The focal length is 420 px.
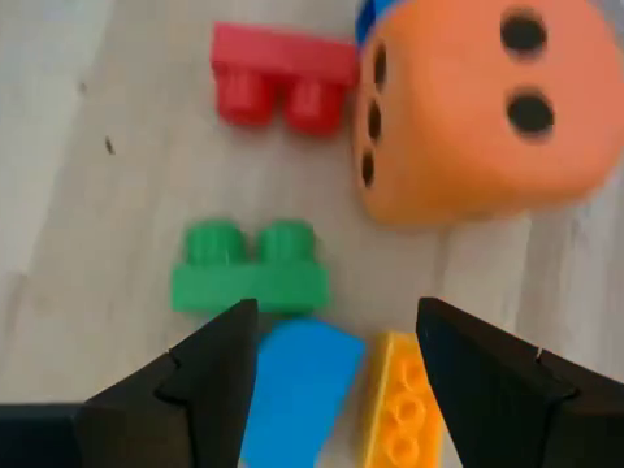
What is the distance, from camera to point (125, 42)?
0.204m

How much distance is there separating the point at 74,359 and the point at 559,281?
242 millimetres

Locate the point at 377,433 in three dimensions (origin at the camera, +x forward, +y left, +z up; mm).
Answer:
(178, -28, -85)

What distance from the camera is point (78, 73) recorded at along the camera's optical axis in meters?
0.199

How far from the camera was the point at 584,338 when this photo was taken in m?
0.223

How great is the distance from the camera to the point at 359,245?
21.0 cm

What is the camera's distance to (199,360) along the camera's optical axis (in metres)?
0.070

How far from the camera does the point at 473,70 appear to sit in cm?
13.9

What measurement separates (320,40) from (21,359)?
0.631 feet

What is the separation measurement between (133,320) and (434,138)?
0.491 ft

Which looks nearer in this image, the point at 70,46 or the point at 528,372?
the point at 528,372

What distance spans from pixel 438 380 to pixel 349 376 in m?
0.080

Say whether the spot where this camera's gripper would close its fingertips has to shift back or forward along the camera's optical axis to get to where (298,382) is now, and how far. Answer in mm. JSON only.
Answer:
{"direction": "forward", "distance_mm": 55}

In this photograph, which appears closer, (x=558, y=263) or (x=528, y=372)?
(x=528, y=372)

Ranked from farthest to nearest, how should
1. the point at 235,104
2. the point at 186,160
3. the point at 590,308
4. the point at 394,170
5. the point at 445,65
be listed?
1. the point at 590,308
2. the point at 186,160
3. the point at 235,104
4. the point at 394,170
5. the point at 445,65

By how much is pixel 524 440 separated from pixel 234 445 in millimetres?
52

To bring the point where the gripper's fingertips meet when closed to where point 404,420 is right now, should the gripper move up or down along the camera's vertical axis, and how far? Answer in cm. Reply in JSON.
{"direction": "down", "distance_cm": 6.0}

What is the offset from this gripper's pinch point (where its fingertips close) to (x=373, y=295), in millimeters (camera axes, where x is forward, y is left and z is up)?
(98, -24, -10)

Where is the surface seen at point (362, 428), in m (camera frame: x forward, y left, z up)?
(0.195, -0.023, -0.090)

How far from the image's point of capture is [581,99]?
144 mm

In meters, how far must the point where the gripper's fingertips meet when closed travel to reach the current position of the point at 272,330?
0.069

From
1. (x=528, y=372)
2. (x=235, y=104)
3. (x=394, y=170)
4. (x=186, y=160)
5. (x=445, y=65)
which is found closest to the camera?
(x=528, y=372)

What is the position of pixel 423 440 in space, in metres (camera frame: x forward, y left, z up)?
(0.181, -0.048, -0.089)

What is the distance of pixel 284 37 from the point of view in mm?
182

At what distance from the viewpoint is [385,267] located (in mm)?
211

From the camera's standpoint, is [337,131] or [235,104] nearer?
[235,104]

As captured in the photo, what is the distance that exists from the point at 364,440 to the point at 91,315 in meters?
0.135
